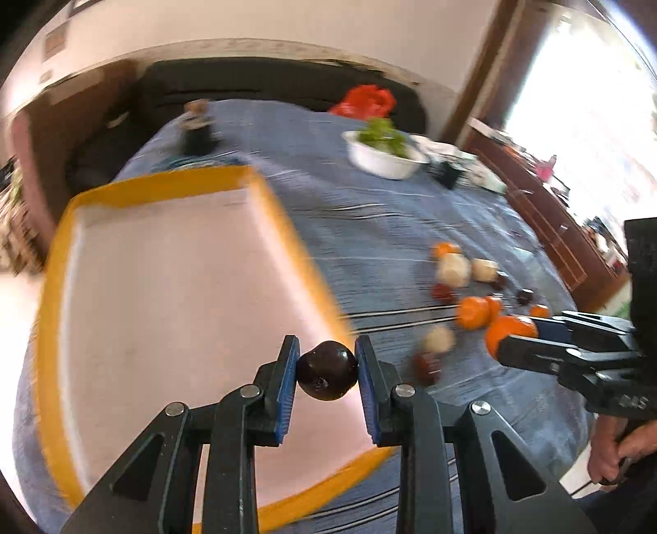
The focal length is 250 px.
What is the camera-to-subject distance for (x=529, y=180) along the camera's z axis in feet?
2.834

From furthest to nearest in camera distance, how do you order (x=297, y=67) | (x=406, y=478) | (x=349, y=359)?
(x=297, y=67)
(x=349, y=359)
(x=406, y=478)

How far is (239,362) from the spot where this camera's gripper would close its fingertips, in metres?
0.084

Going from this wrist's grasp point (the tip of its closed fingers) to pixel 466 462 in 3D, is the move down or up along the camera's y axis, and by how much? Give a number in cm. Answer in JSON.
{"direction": "down", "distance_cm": 2.1}

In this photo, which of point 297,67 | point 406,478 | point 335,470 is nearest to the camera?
point 406,478

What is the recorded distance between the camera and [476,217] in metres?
0.436

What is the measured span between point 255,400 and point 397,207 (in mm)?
354

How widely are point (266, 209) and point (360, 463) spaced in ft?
0.772

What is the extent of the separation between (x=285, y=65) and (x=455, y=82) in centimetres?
128.8

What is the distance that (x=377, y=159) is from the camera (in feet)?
1.234

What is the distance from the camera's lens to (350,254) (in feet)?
0.924

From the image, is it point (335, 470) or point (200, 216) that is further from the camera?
point (200, 216)

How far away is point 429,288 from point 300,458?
0.226 m

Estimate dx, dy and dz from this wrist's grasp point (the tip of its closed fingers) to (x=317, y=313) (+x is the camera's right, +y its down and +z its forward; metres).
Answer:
(-0.008, -0.007, 0.063)

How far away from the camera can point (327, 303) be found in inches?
7.14

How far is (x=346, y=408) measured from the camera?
6.72 inches

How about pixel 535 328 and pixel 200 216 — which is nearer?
pixel 535 328

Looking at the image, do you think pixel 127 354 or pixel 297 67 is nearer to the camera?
pixel 127 354

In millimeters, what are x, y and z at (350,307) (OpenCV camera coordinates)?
(21, 28, 236)

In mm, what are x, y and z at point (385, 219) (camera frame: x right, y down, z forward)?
(79, -78, 334)

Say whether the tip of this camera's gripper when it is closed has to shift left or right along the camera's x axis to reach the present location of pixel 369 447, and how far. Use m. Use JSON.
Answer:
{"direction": "right", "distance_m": 0.030}

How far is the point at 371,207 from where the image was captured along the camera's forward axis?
13.48 inches

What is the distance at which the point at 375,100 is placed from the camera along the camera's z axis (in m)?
0.929

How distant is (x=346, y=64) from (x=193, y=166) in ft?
5.070

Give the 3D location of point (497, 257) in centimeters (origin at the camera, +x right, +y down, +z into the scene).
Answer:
(29.7, -3.4, 36.9)

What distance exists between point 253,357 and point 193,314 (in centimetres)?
6.2

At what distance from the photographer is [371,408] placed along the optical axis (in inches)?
3.00
